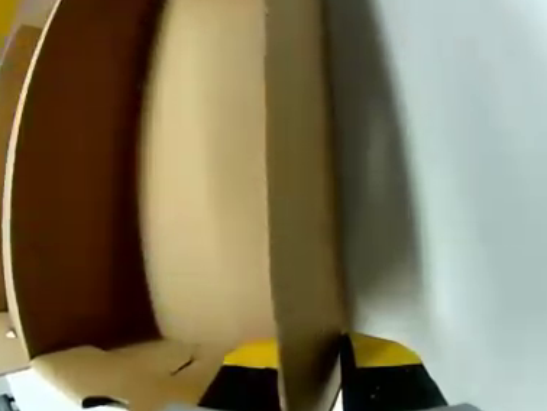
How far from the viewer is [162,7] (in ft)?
0.672

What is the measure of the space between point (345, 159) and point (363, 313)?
75 mm

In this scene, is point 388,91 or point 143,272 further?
point 143,272

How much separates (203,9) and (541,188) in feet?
0.779

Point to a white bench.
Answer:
[497,171]

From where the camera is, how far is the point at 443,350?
0.387 ft

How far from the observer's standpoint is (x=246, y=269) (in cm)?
16.1

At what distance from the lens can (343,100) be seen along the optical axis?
14.5 cm

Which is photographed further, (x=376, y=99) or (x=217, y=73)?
(x=217, y=73)

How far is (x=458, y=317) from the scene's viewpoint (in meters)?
0.117

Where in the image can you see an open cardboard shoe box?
[193,141]

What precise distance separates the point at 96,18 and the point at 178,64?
0.283 ft

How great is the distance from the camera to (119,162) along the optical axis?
20.3 centimetres

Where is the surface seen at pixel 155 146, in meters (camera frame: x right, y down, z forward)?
(-0.081, -0.039, 0.195)

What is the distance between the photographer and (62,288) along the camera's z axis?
0.514 feet

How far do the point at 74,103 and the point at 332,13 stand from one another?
17.7cm

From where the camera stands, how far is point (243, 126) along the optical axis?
0.546 ft

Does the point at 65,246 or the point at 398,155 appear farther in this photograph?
the point at 65,246

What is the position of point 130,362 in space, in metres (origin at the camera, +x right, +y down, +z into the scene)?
(-0.079, 0.083, 0.136)
